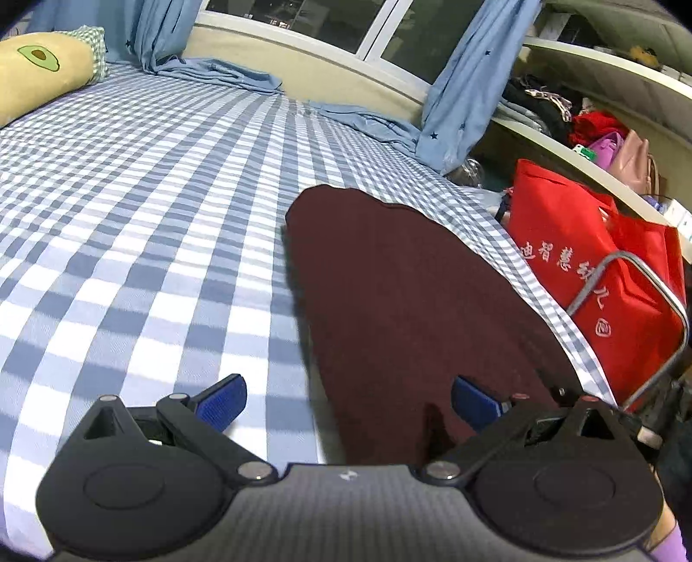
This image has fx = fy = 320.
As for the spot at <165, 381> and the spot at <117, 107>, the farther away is the spot at <117, 107>.
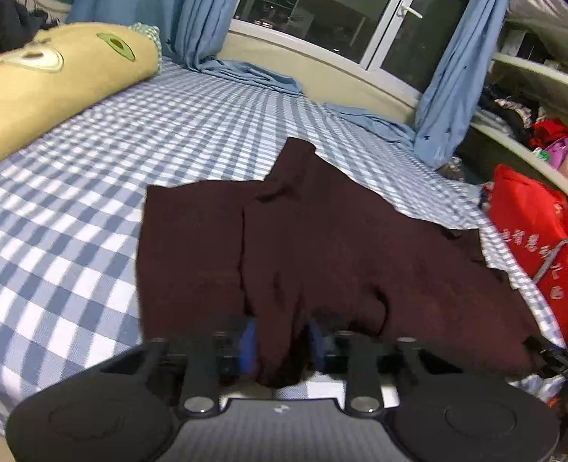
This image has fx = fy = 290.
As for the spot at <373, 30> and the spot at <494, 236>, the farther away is the spot at <373, 30>.
